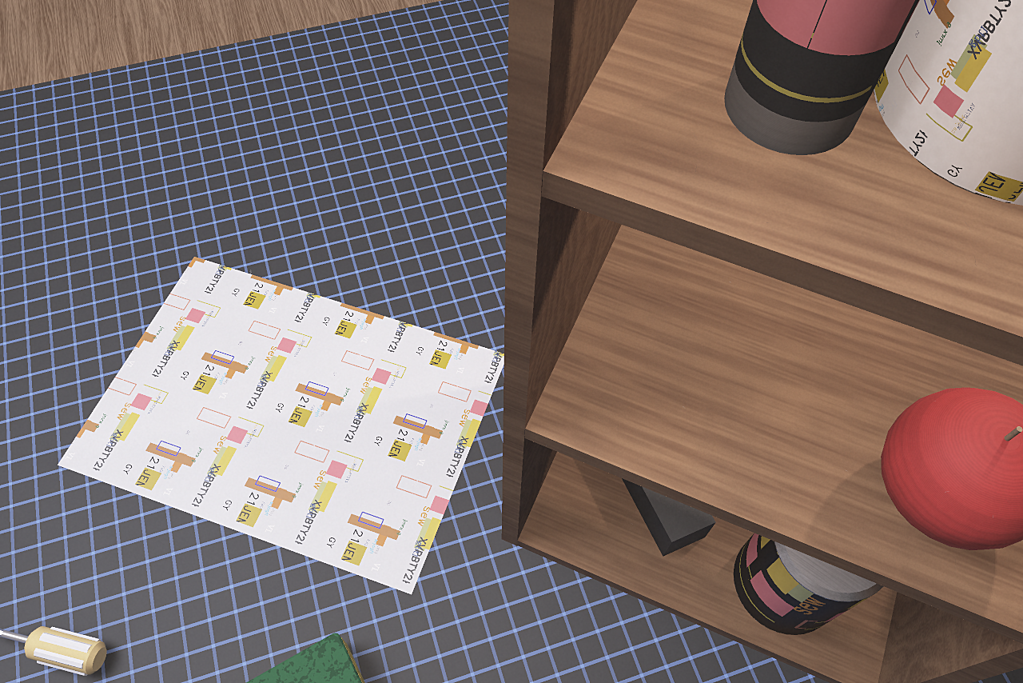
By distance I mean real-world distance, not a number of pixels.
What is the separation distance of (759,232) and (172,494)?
1.755 ft

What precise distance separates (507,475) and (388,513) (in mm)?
165

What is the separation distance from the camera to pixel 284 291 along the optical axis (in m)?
0.740

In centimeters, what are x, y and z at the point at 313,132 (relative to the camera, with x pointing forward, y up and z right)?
(83.2, 20.5, -19.4)

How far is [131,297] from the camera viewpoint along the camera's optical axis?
735 mm

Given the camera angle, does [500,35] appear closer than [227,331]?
No

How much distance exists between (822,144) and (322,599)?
48.2cm

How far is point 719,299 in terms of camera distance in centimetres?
48.7

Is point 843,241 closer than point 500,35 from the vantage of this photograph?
Yes

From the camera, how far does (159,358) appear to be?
70.5cm

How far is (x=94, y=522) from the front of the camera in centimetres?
63.6

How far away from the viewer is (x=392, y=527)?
2.090 ft

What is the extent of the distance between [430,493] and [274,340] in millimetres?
192

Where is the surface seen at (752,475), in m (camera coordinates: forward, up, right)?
(0.434, -0.069, 0.124)

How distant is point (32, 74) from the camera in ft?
5.869

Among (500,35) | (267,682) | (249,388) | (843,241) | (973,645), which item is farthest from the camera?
(500,35)

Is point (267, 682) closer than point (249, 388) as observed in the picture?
Yes

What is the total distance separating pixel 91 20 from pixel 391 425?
1.652 metres

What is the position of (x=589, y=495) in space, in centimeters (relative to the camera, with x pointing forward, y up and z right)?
(63.9, -11.6, 5.9)

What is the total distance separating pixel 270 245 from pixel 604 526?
38.8 cm

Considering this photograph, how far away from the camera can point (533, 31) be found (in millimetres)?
224

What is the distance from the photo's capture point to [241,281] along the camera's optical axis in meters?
0.744

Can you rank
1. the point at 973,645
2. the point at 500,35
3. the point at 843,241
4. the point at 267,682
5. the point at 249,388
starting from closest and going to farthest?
the point at 843,241 → the point at 973,645 → the point at 267,682 → the point at 249,388 → the point at 500,35
